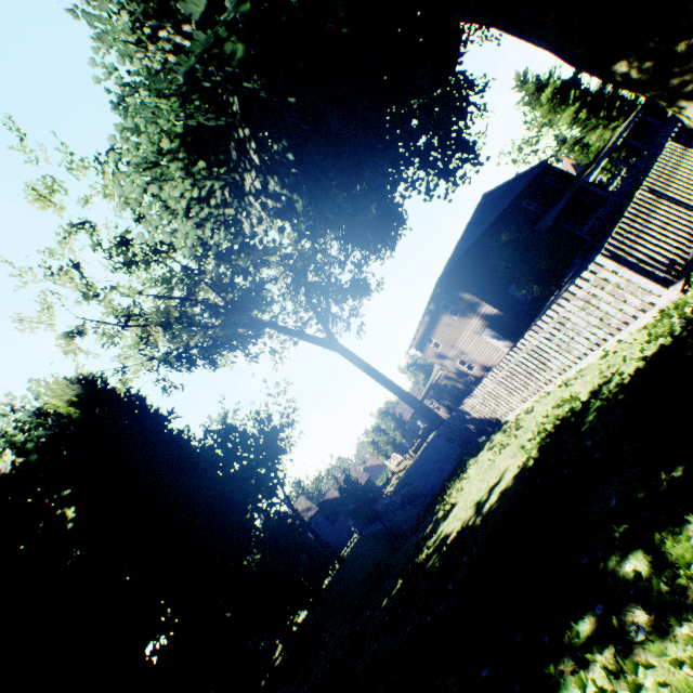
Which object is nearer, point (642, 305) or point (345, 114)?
point (642, 305)

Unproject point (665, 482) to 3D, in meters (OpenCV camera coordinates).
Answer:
(2.90, 1.24, 3.16)

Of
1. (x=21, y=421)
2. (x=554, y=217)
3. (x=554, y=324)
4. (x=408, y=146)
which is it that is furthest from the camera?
(x=21, y=421)

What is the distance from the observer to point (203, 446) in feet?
105

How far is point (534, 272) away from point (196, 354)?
26746 mm

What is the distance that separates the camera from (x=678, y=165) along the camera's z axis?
300 inches

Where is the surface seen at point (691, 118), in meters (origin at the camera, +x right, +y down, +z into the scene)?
(9.88, -6.53, 9.93)

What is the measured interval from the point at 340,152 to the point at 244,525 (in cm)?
2185

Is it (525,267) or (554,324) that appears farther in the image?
(525,267)

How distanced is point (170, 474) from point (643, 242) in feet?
83.3

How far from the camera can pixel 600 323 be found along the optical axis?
22.1 ft

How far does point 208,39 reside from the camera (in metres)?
8.05

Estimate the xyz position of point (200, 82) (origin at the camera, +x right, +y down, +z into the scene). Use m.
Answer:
(-3.90, -7.07, 9.29)

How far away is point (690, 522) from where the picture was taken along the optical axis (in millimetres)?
2686

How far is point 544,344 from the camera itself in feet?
26.2

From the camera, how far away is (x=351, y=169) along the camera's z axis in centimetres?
1530

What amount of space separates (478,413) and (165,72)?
14.9 meters

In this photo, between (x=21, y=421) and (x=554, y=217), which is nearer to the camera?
(x=554, y=217)

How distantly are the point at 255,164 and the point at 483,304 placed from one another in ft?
62.1

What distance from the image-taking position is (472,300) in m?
25.2

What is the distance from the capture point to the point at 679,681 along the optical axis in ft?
6.49

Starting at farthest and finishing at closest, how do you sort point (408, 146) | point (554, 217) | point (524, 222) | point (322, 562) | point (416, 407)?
point (524, 222)
point (554, 217)
point (322, 562)
point (416, 407)
point (408, 146)

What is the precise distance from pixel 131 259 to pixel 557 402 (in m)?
21.4
